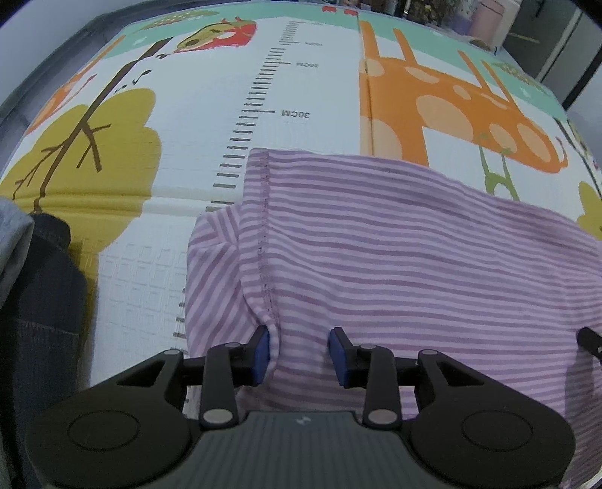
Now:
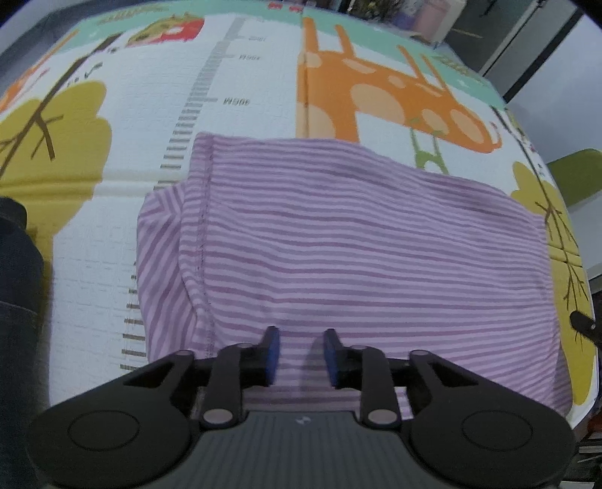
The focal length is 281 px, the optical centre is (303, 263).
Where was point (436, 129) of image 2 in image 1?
[504, 147]
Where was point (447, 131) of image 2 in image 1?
[515, 148]
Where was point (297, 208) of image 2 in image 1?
[361, 239]
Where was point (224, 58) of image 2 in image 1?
[279, 65]
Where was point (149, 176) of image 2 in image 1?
[201, 194]
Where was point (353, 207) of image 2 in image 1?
[420, 239]
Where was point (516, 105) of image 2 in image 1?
[574, 114]
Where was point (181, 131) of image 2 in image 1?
[236, 146]
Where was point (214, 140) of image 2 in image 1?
[270, 157]
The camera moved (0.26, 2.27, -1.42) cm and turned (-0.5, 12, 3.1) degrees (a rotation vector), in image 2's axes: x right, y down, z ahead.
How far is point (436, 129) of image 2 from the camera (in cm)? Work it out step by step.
In image 1: (504, 147)
Lens distortion: too large to triangulate
Depth ≈ 32.4 cm
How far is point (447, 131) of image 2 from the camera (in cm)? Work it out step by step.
In image 1: (515, 148)
Lens distortion: too large to triangulate
Depth ≈ 33.3 cm
